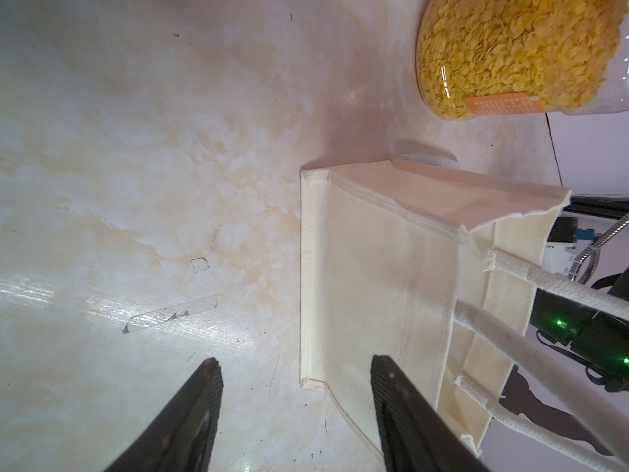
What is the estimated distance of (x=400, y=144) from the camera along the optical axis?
308mm

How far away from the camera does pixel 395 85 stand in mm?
281

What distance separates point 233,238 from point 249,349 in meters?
0.11

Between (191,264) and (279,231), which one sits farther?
(279,231)

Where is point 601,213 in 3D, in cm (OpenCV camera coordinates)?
(73.2, -5.5, 73.9)

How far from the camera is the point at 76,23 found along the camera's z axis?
0.13 meters

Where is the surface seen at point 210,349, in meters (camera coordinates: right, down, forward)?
(-0.093, 0.094, 0.231)

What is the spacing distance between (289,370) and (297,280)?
0.328 ft

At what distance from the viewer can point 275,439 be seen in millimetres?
310

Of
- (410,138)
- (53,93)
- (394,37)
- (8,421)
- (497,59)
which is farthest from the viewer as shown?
(410,138)

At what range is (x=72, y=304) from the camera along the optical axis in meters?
0.16

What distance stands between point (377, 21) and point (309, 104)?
0.341 feet

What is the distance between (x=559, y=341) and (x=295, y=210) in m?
0.39

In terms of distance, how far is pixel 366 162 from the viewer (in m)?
0.28

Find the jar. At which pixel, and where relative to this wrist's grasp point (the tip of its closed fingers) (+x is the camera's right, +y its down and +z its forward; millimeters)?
[517,53], offset (173, -188, 130)

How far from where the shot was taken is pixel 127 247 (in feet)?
0.56

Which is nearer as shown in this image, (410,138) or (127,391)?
(127,391)

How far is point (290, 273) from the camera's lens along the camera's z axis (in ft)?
0.86

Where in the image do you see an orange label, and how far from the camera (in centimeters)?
(501, 104), 26.6 centimeters
